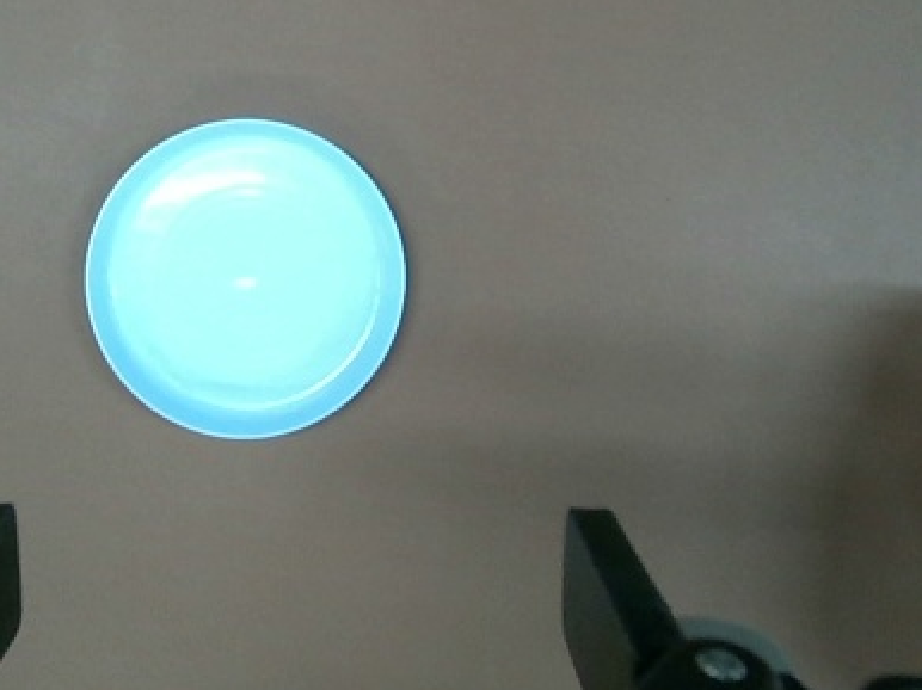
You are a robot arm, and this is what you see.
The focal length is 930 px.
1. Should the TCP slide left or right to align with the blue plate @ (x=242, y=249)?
Left, as far as I can tell.
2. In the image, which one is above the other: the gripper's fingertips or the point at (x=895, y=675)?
The gripper's fingertips appear above the point at (x=895, y=675) in the image.
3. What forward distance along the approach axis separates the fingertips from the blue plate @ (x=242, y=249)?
Estimated 388 mm.
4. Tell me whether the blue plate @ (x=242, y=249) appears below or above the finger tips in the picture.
The blue plate @ (x=242, y=249) appears above the finger tips in the picture.
